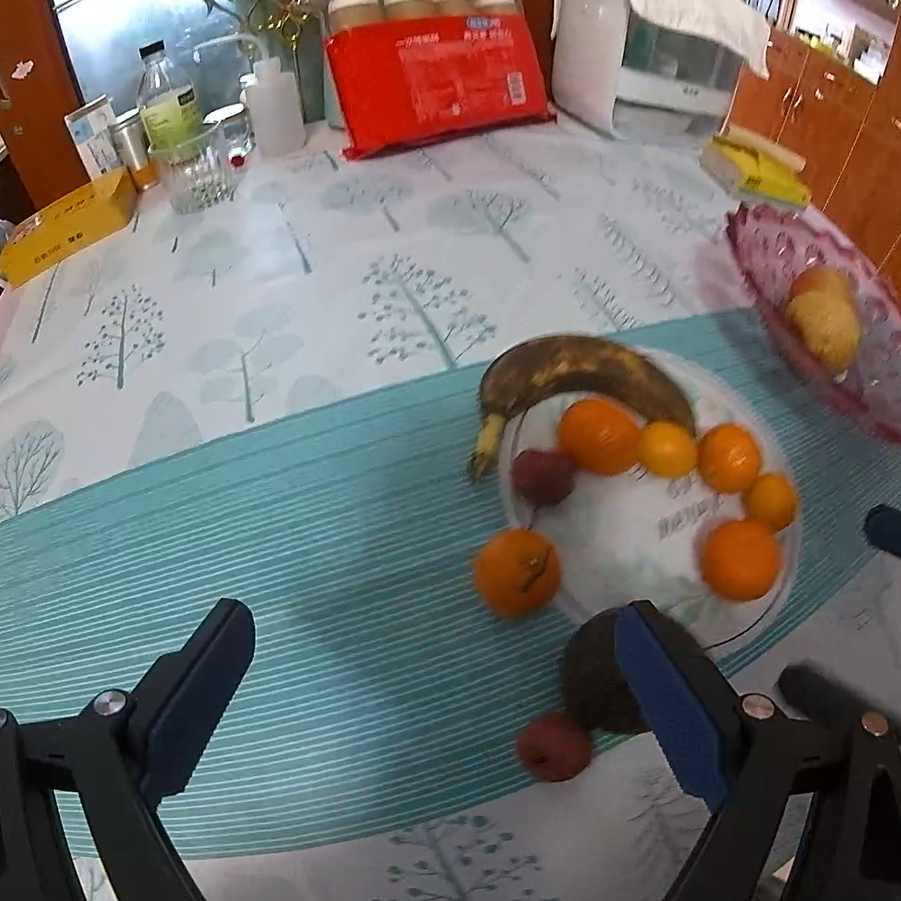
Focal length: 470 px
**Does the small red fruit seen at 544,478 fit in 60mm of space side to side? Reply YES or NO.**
YES

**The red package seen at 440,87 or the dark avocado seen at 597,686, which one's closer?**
The dark avocado

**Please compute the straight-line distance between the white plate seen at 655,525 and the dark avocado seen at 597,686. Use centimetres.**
About 11.2cm

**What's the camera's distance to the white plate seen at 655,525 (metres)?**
About 0.237m

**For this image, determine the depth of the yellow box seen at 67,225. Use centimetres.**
About 36.2cm

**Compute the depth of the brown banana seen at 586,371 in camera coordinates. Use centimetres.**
About 25.7cm

